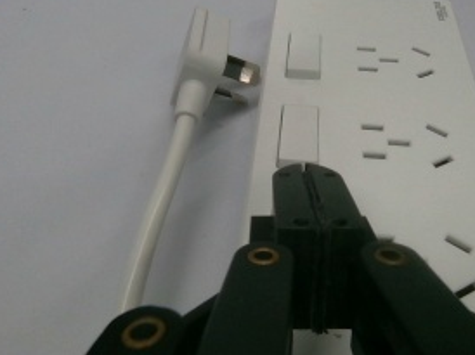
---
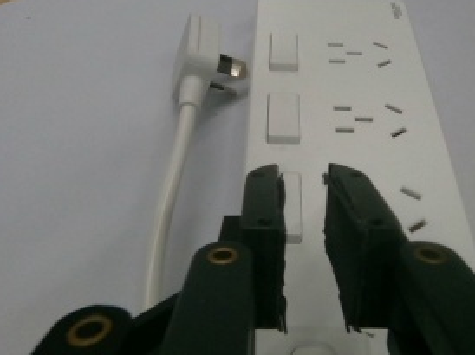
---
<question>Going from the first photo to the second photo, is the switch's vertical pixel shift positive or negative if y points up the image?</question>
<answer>negative</answer>
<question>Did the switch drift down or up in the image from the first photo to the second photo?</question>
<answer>down</answer>
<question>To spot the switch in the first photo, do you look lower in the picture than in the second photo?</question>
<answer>no</answer>
